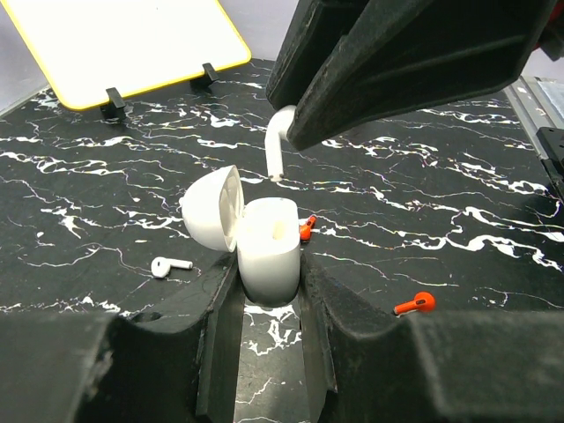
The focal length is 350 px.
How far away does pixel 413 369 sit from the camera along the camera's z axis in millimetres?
31

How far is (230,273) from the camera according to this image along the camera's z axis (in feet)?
0.366

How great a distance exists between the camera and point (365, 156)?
16.73 inches

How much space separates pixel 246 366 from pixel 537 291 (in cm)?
25.2

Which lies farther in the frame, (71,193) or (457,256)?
(71,193)

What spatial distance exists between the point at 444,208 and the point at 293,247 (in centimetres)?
31.0

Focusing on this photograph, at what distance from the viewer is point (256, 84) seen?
55.9 centimetres

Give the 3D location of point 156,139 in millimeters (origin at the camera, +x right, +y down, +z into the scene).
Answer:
(-151, -94, 435)

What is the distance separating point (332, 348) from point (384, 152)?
42.0 cm

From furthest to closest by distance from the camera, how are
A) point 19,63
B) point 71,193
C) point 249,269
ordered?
point 19,63 > point 71,193 > point 249,269

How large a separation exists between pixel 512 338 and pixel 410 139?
0.465m

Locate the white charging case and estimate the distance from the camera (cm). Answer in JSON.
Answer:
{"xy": [267, 251], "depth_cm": 10.2}

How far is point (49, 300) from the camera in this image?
0.881 ft

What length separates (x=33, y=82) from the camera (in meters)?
0.527

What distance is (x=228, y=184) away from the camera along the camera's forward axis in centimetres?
12.5

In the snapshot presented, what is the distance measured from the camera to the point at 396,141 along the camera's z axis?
451mm

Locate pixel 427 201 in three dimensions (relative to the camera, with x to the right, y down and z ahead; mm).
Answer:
(163, -13, 369)

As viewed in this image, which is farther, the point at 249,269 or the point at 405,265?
the point at 405,265
